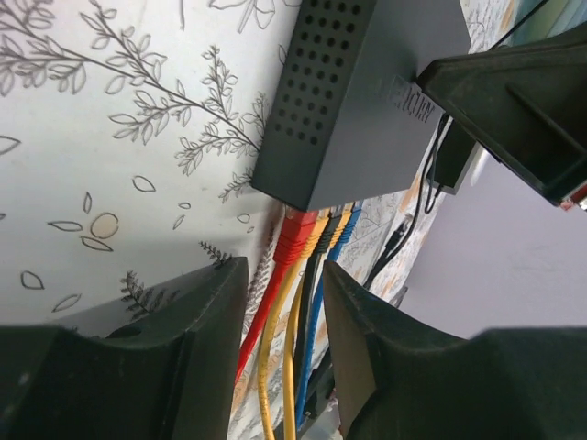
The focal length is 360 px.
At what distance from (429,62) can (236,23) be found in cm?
11.1

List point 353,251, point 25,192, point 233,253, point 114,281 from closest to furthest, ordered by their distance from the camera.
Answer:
point 25,192
point 114,281
point 233,253
point 353,251

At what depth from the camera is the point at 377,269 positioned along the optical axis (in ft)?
1.314

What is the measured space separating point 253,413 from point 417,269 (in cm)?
63.5

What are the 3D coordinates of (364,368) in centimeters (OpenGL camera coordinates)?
(1.4, -2.7, -6.6)

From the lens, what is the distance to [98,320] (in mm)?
100

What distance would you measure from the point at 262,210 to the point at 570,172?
0.144 m

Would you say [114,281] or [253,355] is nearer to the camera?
[114,281]

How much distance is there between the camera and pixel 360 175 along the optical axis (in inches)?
6.05

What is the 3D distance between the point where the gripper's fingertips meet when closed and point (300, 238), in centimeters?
1.4

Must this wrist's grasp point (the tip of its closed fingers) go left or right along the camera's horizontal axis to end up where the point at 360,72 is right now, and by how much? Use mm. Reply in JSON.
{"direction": "right", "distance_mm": 25}

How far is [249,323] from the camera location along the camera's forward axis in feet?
0.605

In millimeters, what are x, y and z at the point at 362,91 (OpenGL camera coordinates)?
(26, 45, -121)

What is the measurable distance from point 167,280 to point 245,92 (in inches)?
2.55

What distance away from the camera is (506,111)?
161mm

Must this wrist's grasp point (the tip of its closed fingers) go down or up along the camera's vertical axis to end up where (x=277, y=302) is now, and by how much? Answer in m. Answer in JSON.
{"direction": "down", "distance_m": 0.020}

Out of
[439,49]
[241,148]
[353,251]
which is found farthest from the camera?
[353,251]

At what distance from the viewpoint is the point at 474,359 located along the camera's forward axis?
0.035m

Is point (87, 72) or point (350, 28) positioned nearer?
point (87, 72)

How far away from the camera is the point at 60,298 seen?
0.285ft

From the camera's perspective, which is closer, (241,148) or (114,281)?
(114,281)

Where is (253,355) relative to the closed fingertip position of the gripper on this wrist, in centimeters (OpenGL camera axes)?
(-1.8, -5.9, -6.1)

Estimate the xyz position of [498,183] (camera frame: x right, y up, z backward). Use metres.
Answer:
(0.414, 0.077, -0.696)

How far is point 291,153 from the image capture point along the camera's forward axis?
4.86 inches

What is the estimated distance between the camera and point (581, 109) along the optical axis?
16.1cm

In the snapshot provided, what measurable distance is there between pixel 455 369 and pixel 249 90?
0.097 metres

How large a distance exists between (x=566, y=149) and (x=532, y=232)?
623 mm
